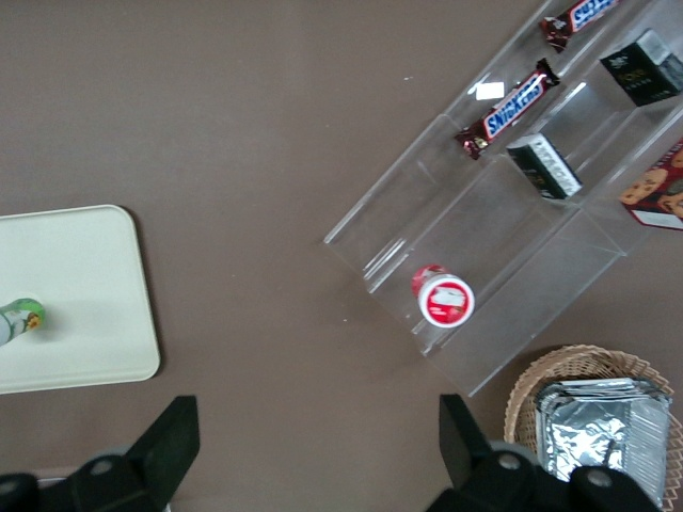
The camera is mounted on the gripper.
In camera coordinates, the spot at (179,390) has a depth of 626 mm.
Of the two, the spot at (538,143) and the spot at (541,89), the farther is the spot at (541,89).
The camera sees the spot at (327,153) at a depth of 566 mm.
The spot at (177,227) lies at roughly 586 mm from the camera.
